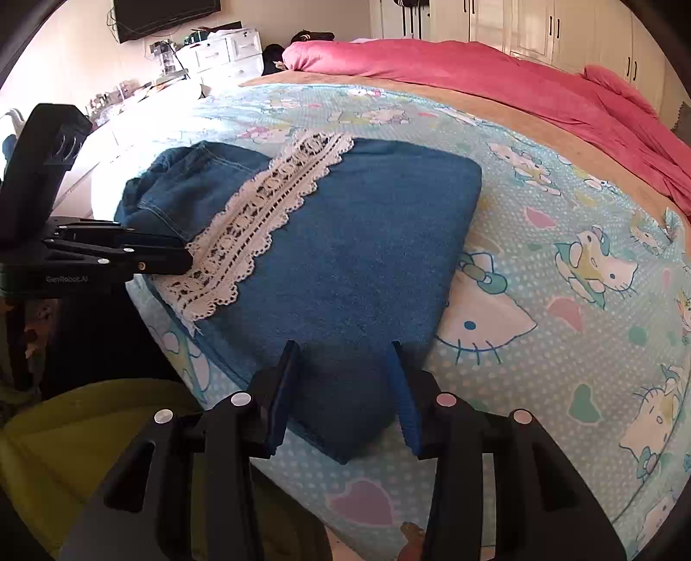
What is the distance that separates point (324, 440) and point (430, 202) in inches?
6.17

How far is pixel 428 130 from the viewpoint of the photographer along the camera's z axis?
12.09 inches

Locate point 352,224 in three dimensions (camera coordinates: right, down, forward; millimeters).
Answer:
(6, -37, 163)

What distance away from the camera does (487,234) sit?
17.8 cm

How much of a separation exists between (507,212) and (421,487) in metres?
0.220

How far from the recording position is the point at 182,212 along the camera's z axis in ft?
0.660

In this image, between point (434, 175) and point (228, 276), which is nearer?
point (228, 276)

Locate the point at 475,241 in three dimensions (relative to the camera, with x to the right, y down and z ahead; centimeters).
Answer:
(9.5, -3.0, 17.3)

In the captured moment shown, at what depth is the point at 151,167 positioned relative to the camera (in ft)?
0.730

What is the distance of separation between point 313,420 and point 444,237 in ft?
0.411

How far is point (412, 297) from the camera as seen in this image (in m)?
0.134

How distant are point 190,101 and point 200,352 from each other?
169.9cm

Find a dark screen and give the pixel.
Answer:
(166, 15)

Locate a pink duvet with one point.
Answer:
[496,73]

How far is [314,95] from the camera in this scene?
0.483m

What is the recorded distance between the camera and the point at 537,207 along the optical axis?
8.02 inches

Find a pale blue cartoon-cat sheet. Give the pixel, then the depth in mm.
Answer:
(561, 258), 156 mm

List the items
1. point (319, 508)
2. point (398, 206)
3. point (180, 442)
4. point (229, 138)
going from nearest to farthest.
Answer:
point (180, 442) → point (319, 508) → point (398, 206) → point (229, 138)

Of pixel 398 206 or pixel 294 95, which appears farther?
pixel 294 95

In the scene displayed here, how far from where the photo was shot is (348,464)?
101mm
